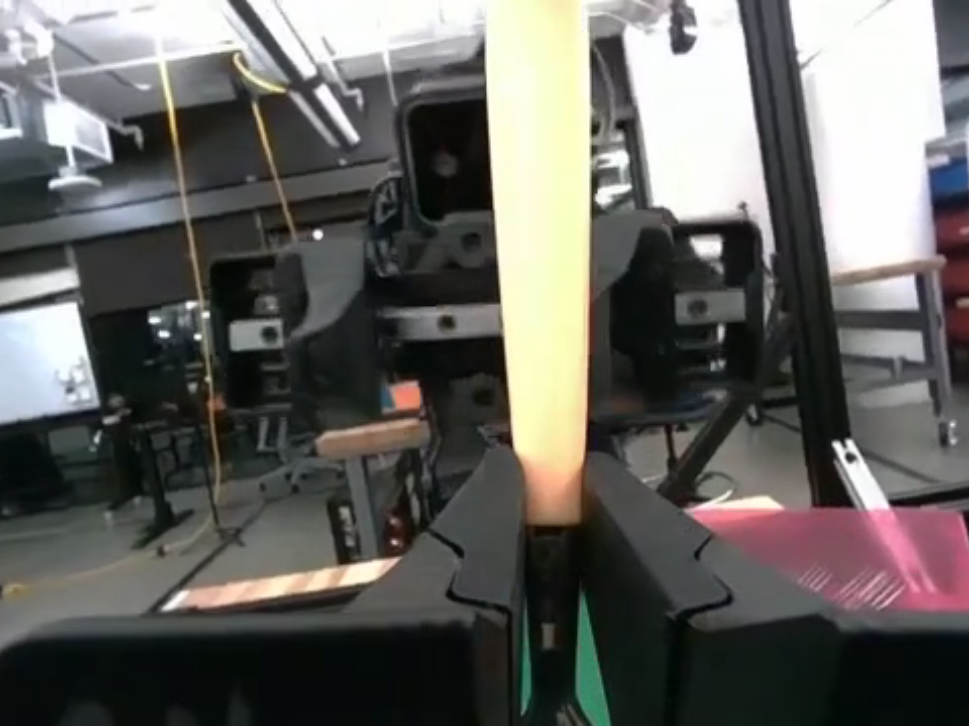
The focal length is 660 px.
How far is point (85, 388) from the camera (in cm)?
429.2
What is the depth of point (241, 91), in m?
4.63
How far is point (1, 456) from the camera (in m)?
4.68
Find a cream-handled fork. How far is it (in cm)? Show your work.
Position in the image: (533, 240)
Edges: (499, 265), (592, 262)
Size in the image = √((592 − 499)² + (265 − 262)²) = 93 px
Physical size ≈ 1.4 cm
Depth = focal length × physical size / size in the image = 660 × 1.4 / 93 = 9.9 cm
